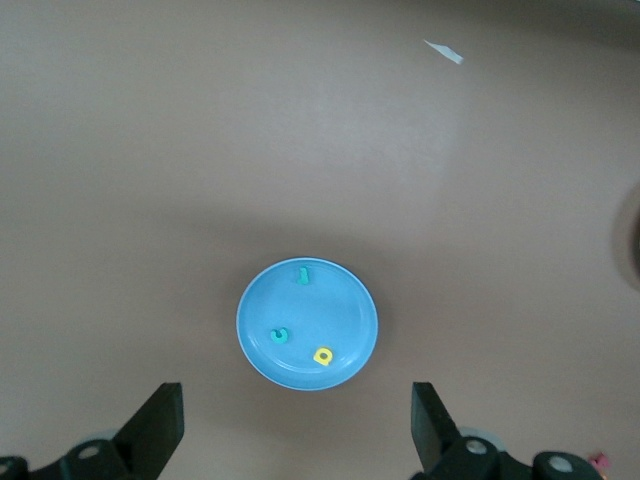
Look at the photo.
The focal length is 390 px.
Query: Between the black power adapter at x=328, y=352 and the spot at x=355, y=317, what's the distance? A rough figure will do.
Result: I can't tell, because I don't see any black power adapter.
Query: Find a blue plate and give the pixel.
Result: x=336, y=305
